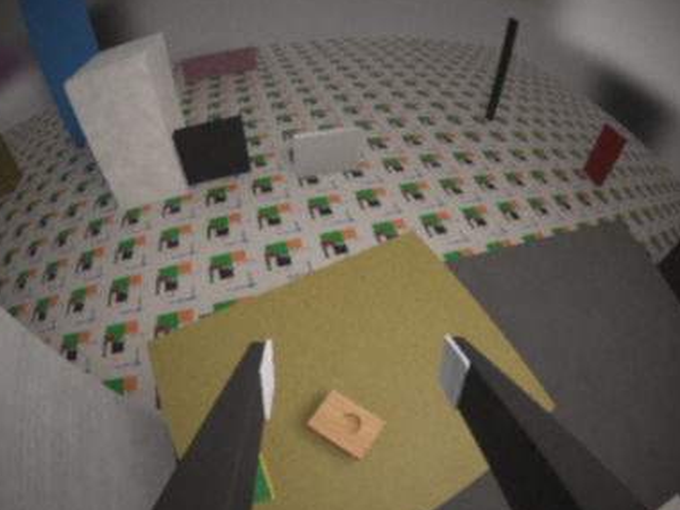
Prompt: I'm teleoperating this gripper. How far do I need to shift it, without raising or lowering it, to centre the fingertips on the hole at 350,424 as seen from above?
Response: 4.2 cm.

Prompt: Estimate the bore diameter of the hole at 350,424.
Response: 2.8 cm.

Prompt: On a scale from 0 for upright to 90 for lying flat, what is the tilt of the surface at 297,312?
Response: 90 deg.

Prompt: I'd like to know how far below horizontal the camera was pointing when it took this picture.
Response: 50 deg.

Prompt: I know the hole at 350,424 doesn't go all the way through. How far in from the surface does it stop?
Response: 1.1 cm.

